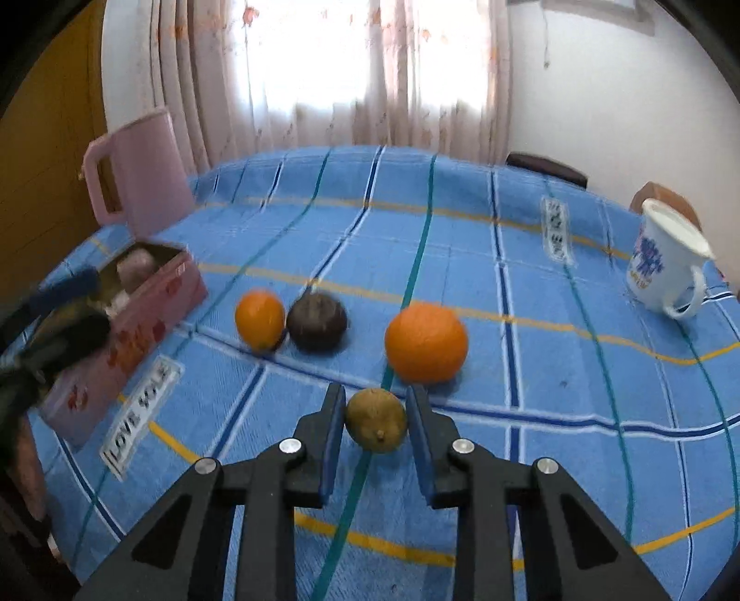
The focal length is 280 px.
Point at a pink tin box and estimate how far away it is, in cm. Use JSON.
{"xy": [138, 319], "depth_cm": 16.3}
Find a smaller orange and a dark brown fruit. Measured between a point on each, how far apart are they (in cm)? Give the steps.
Smaller orange: pixel (259, 318), depth ≈ 16.6 cm
Dark brown fruit: pixel (317, 322), depth ≈ 16.8 cm
Gap in the image plane ≈ 3.7 cm
Depth gap = 16.8 − 16.6 = 0.2 cm
Distance = √(gap in the image plane² + depth gap²) = √(3.7² + 0.2²) = 3.7 cm
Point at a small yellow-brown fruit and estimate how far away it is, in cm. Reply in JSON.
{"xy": [377, 420], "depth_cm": 10.8}
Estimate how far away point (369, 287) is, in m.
0.220
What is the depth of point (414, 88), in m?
1.141
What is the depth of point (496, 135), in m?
1.733
